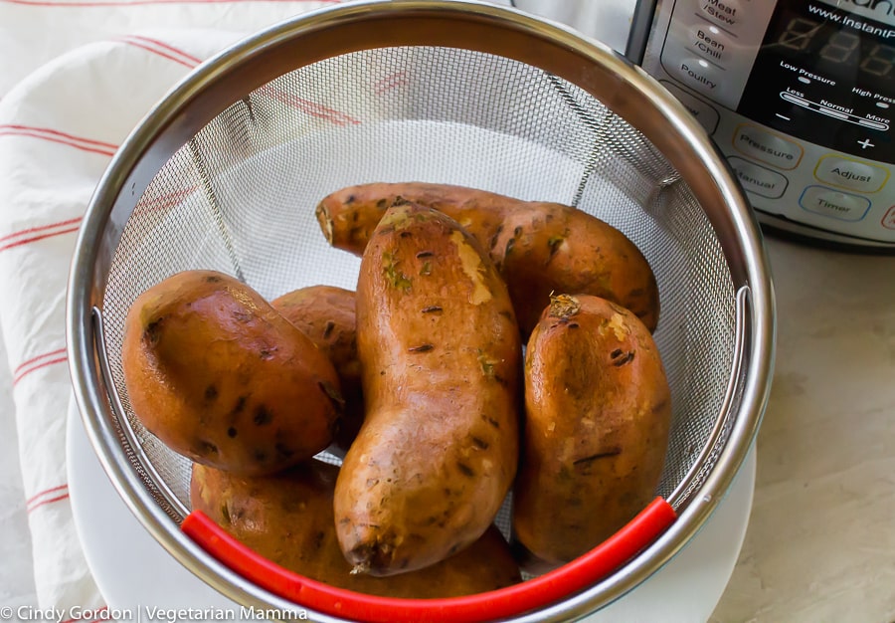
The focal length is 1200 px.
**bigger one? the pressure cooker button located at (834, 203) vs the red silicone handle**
the red silicone handle

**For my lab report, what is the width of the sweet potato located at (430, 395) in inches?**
1.9 in

